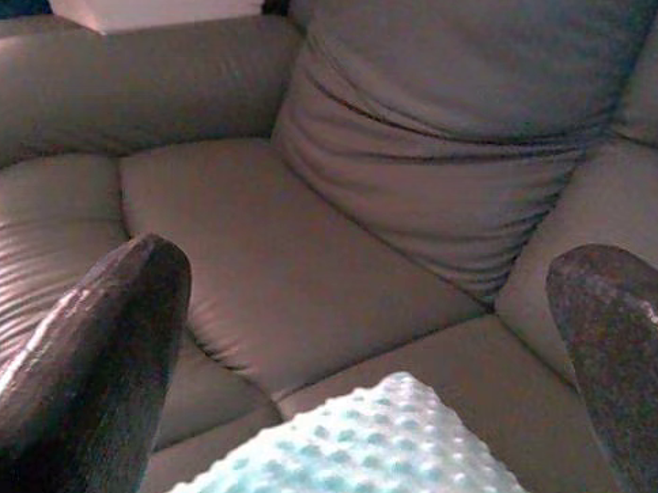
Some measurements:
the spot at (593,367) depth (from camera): 9 cm
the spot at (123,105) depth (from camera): 88 cm
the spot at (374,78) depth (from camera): 75 cm
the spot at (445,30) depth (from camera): 65 cm
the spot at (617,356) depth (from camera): 8 cm
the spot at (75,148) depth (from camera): 87 cm
